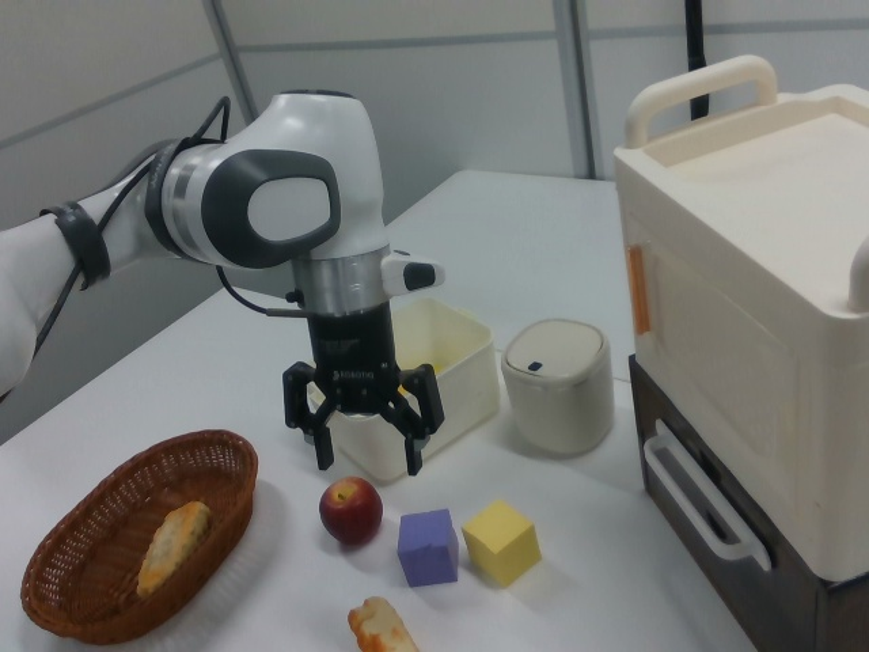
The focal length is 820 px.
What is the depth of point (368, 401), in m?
0.738
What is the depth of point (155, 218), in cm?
65.1
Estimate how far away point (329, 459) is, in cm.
79.8
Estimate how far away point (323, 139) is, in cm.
64.3
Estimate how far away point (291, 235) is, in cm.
61.7
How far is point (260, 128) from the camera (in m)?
0.630
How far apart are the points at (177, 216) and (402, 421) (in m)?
0.265
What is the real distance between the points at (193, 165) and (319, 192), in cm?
9.6
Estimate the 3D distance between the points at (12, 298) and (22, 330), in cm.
2.1
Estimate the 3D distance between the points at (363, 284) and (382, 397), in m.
0.113
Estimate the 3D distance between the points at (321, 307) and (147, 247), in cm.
15.0
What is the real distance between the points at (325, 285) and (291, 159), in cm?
11.4
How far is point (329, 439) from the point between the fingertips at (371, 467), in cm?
5.0
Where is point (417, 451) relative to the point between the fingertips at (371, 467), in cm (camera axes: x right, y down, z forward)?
4.5, -2.0, -3.1
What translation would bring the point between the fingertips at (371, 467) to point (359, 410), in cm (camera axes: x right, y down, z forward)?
-0.9, -5.8, -3.1
